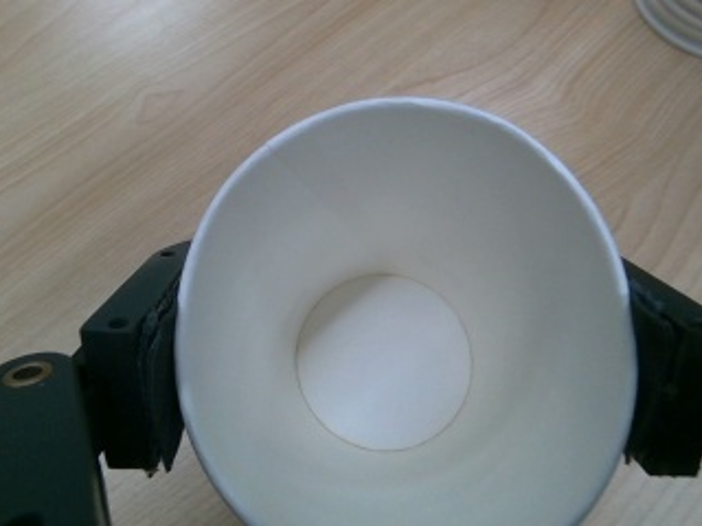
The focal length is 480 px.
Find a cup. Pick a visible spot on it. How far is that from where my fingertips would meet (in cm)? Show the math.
Where the fingertips would meet: pixel (374, 290), depth ≈ 11.2 cm
Cup: pixel (404, 329), depth ≈ 13.4 cm
Forward = object depth − fingertip depth = 13.4 − 11.2 = 2.2 cm
Right of the fingertips ≈ 1.1 cm
Down from the fingertips ≈ 1.2 cm
Total distance = √(forward² + right² + down²) = √(2.2² + 1.1² + 1.2²) = 2.7 cm
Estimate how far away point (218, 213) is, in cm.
7.9
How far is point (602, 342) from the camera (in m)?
0.077
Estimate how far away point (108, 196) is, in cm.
17.3
